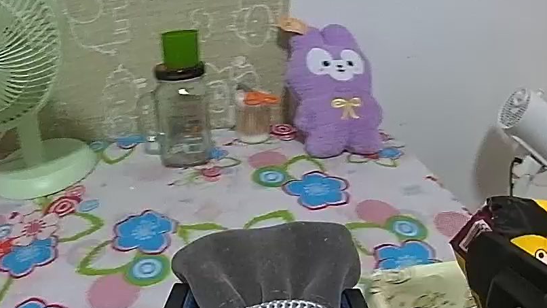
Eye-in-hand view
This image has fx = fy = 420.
Question: Which is smaller in real life, the grey velvet drawstring pouch at pixel (270, 298) or the purple plush rabbit at pixel (334, 94)?
Answer: The grey velvet drawstring pouch

Question: Which way along the image's horizontal axis does the green lid at pixel (180, 49) need to go to meet the purple plush rabbit at pixel (334, 94)? Reply with left or right.
Answer: Right

Question: From where the camera sits, is the grey velvet drawstring pouch at pixel (270, 298) closer or farther than the purple plush rabbit at pixel (334, 94)?
Answer: Closer

Question: which way does the green lid at pixel (180, 49) need to move to get to the grey velvet drawstring pouch at pixel (270, 298)? left or right?
Answer: Right

Question: Does the grey velvet drawstring pouch at pixel (270, 298) have to move farther from or closer to the camera to get to the patterned board at pixel (178, 13)?
Answer: Farther

